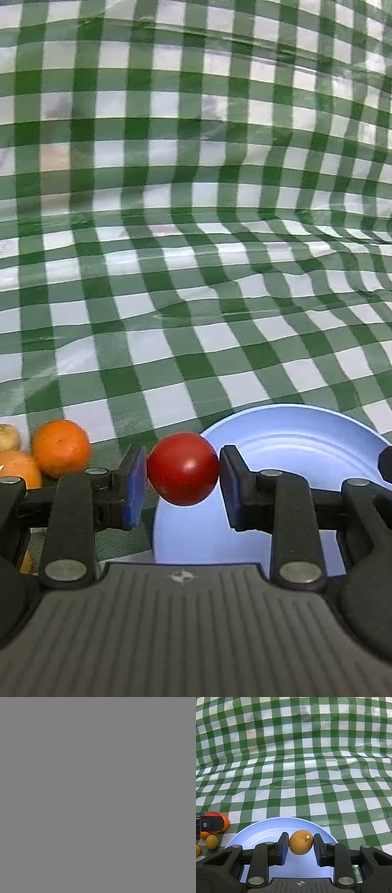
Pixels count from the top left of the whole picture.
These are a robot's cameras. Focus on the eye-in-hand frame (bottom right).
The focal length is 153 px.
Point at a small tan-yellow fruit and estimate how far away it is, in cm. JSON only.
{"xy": [301, 842], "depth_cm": 12.7}
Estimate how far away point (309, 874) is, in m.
0.210
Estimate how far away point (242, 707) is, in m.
0.389
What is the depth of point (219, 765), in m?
0.479
